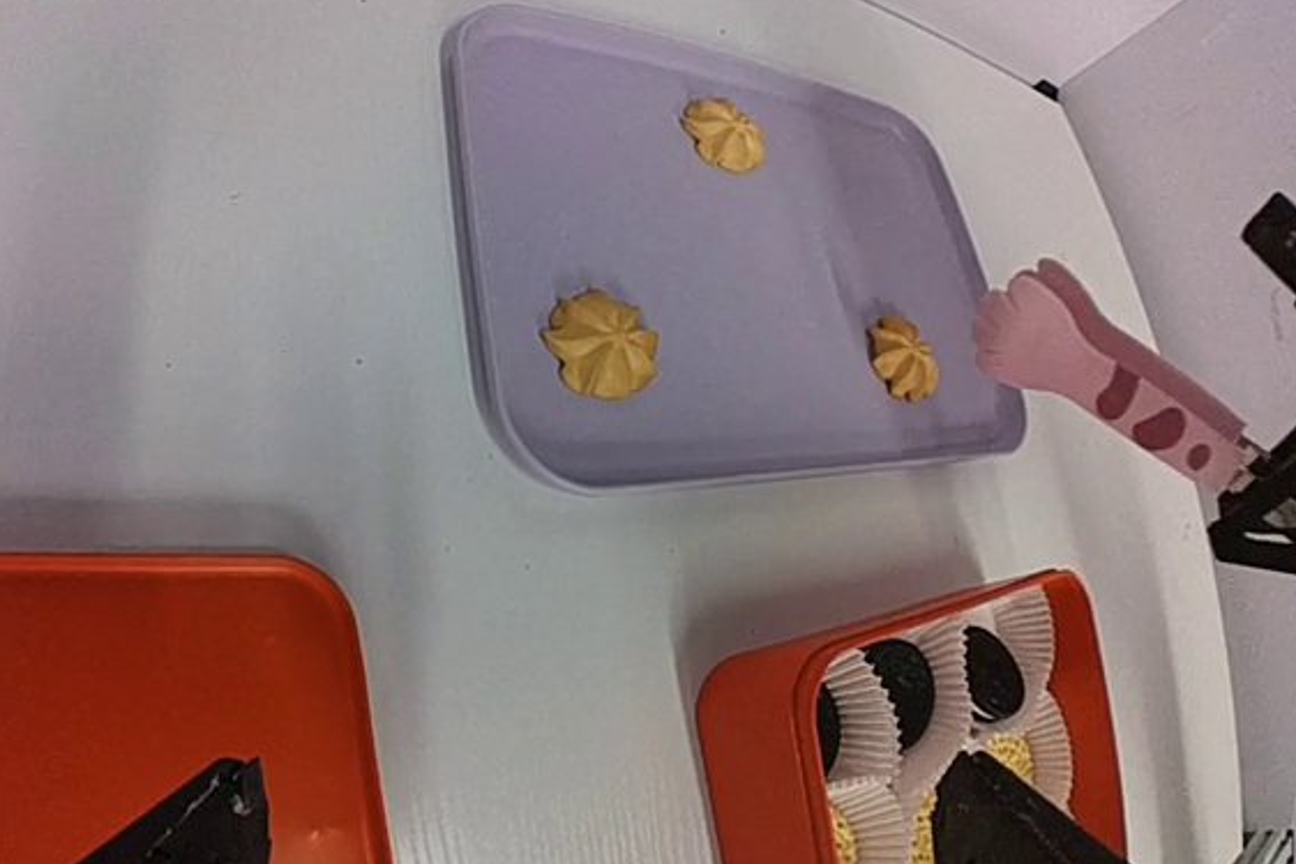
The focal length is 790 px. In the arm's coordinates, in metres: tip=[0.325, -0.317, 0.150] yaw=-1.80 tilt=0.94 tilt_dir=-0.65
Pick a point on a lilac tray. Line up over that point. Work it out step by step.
Lilac tray: at (759, 275)
Spot straight below the gripper: (369, 755)
Offset right in the picture ≈ 0.153 m
Offset up in the picture ≈ 0.200 m
Picture right, in the arm's axes = (cos(yaw), sin(yaw)) = (cos(-1.80), sin(-1.80)) = (-0.227, -0.974)
Picture up, in the arm's axes = (-sin(yaw), cos(yaw)) = (0.974, -0.227)
Move = offset right · picture right + offset up · picture up = 0.153 · (-0.227, -0.974) + 0.200 · (0.974, -0.227) = (0.160, -0.194) m
Goal = tip + move = (0.325, -0.317) + (0.160, -0.194) = (0.485, -0.511) m
Distance to move = √(0.160² + (-0.194)²) = 0.251 m
Lined up to begin with (within 0.02 m)? 0.251 ≥ 0.02, so no
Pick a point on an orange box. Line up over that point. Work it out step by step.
Orange box: at (755, 703)
Spot straight below the gripper: (369, 755)
Offset right in the picture ≈ 0.113 m
Offset up in the picture ≈ 0.017 m
Picture right, in the arm's axes = (cos(yaw), sin(yaw)) = (cos(-1.80), sin(-1.80)) = (-0.227, -0.974)
Picture up, in the arm's axes = (-sin(yaw), cos(yaw)) = (0.974, -0.227)
Move = offset right · picture right + offset up · picture up = 0.113 · (-0.227, -0.974) + 0.017 · (0.974, -0.227) = (-0.009, -0.114) m
Goal = tip + move = (0.325, -0.317) + (-0.009, -0.114) = (0.316, -0.431) m
Distance to move = √((-0.009)² + (-0.114)²) = 0.114 m
Lined up to begin with (within 0.02 m)? 0.114 ≥ 0.02, so no
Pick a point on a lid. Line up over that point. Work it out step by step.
Lid: at (63, 690)
Spot straight below the gripper: (369, 755)
Offset right in the picture ≈ -0.090 m
Offset up in the picture ≈ 0.008 m
Picture right, in the arm's axes = (cos(yaw), sin(yaw)) = (cos(-1.80), sin(-1.80)) = (-0.227, -0.974)
Picture up, in the arm's axes = (-sin(yaw), cos(yaw)) = (0.974, -0.227)
Move = offset right · picture right + offset up · picture up = -0.090 · (-0.227, -0.974) + 0.008 · (0.974, -0.227) = (0.028, 0.086) m
Goal = tip + move = (0.325, -0.317) + (0.028, 0.086) = (0.353, -0.231) m
Distance to move = √(0.028² + 0.086²) = 0.090 m
Lined up to begin with (within 0.02 m)? 0.090 ≥ 0.02, so no
